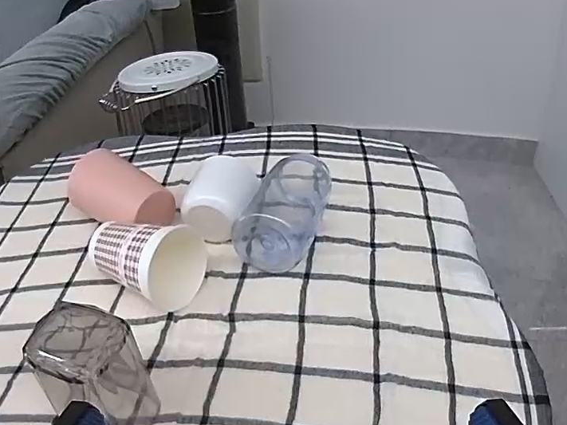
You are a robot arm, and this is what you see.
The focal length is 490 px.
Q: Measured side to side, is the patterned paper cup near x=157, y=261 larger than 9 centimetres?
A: no
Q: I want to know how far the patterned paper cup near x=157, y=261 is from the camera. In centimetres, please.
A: 37.5 centimetres
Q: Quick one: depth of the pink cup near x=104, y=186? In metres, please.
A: 0.459 metres
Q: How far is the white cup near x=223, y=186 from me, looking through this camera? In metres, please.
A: 0.448 metres
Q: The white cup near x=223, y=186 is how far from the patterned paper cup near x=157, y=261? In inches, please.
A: 4.3 inches
